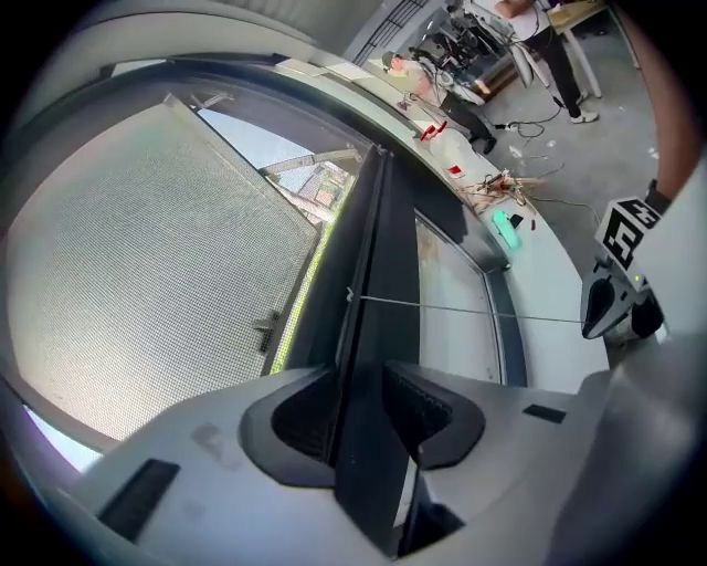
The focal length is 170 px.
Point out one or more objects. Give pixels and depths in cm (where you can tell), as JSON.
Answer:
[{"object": "grey mesh window screen", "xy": [145, 255]}, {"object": "long dark metal rail", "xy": [373, 255], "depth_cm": 14.6}, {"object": "thin pale cord", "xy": [465, 310]}]

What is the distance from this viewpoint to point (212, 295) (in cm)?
32.5

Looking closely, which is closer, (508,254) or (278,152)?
(278,152)

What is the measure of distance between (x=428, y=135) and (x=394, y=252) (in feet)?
3.995

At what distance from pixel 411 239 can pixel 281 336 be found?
40.4 cm

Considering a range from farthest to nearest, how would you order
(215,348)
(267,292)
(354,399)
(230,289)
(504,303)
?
(504,303), (267,292), (230,289), (215,348), (354,399)

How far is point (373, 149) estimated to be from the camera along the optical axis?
33.7 cm

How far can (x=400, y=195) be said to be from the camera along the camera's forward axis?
0.768ft

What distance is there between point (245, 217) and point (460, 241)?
29.08 inches

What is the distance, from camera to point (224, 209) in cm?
37.5

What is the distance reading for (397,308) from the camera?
0.136 m

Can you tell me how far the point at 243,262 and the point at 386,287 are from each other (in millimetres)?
433

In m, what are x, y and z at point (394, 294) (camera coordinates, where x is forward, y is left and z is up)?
(0.142, -0.032, -0.012)

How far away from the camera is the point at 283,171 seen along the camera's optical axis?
0.438m

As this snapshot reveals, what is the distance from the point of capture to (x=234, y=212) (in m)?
0.399

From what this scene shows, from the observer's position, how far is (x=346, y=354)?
0.108m

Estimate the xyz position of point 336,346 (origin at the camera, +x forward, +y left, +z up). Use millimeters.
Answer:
(109, 15, -45)

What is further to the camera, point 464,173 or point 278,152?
point 464,173
